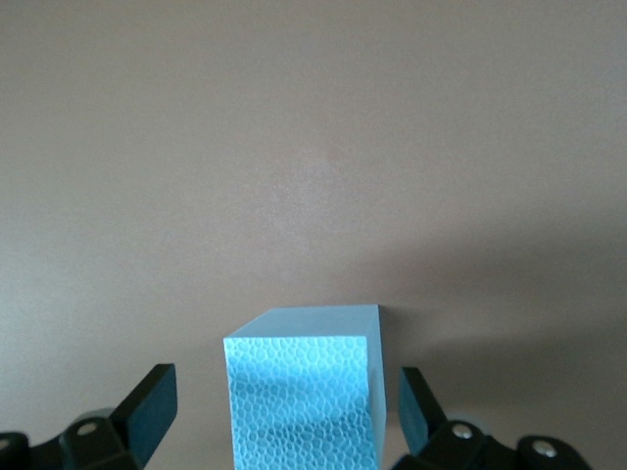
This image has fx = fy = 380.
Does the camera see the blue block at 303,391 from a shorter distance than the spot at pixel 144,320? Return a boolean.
True

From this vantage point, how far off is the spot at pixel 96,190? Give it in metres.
0.241 m.

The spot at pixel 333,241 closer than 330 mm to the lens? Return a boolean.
True

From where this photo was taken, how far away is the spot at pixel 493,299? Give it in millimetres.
Close to 190 mm.

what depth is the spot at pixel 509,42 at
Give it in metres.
Around 0.186 m.

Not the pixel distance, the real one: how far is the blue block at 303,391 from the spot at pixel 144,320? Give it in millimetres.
That's roughly 134 mm.

